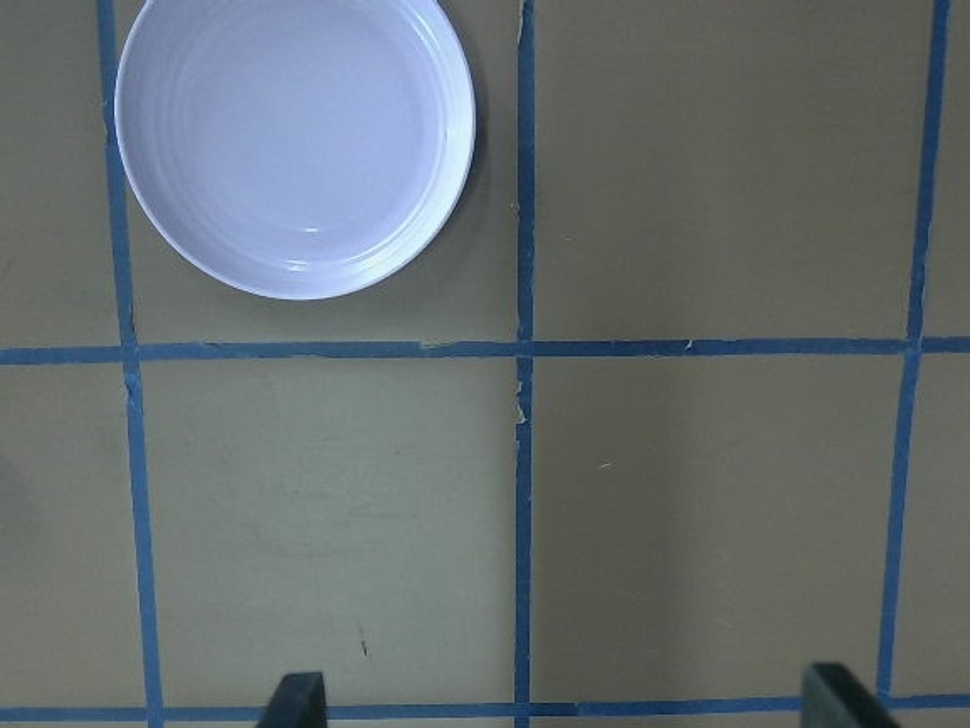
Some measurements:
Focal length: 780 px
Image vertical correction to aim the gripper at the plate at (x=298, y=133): Up
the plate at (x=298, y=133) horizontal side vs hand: Left
